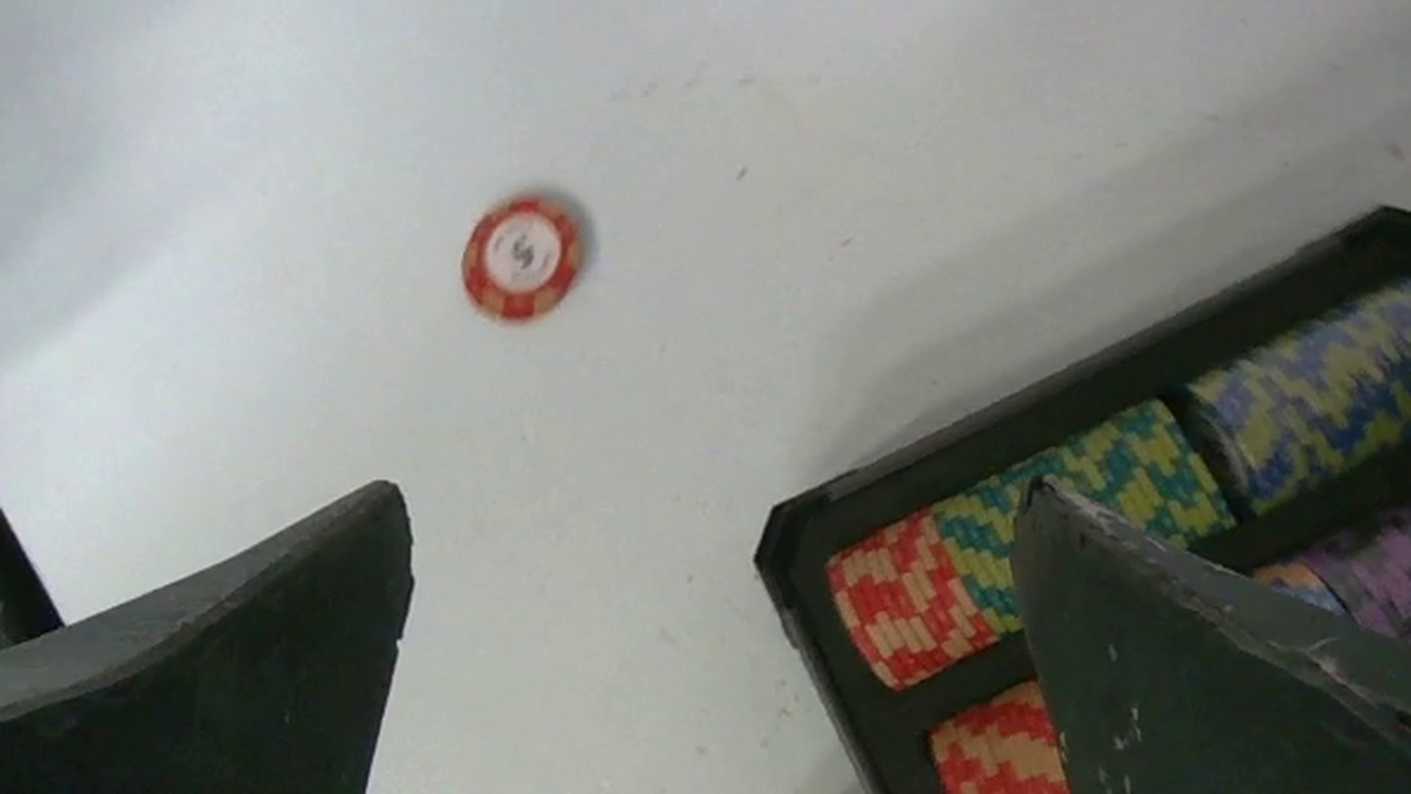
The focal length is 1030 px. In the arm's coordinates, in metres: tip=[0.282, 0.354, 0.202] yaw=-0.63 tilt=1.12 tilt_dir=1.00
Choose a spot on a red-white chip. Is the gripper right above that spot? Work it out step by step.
Red-white chip: pixel (526, 248)
Where the gripper would land: (772, 557)
Offset right in the picture ≈ -0.087 m
Offset up in the picture ≈ 0.109 m
Picture right, in the arm's axes = (cos(yaw), sin(yaw)) = (cos(-0.63), sin(-0.63)) = (0.808, -0.589)
Picture up, in the arm's axes = (-sin(yaw), cos(yaw)) = (0.589, 0.808)
Move = offset right × picture right + offset up × picture up = -0.087 × (0.808, -0.589) + 0.109 × (0.589, 0.808) = (-0.006, 0.139) m
Target = tip + move = (0.282, 0.354) + (-0.006, 0.139) = (0.276, 0.493) m
Distance to move = √((-0.006)² + 0.139²) = 0.139 m
Lined up (within 0.02 m)? 0.139 ≥ 0.02, so no
